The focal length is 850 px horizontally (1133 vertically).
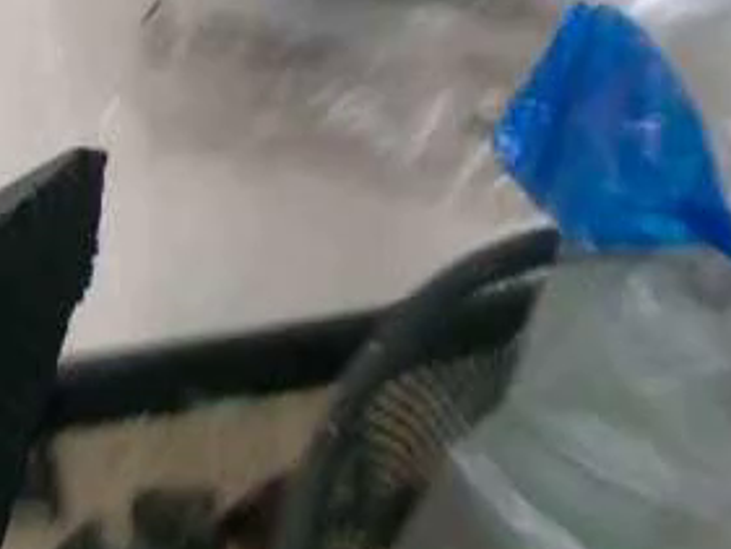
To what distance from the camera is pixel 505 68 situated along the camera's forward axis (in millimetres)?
443

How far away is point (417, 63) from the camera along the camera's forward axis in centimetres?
44.7

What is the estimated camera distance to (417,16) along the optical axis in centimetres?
43.8

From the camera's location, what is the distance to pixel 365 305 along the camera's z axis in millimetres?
558

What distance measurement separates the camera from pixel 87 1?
399mm

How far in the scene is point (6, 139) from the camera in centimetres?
44.7

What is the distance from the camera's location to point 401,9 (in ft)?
1.430

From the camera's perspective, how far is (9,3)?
16.08 inches
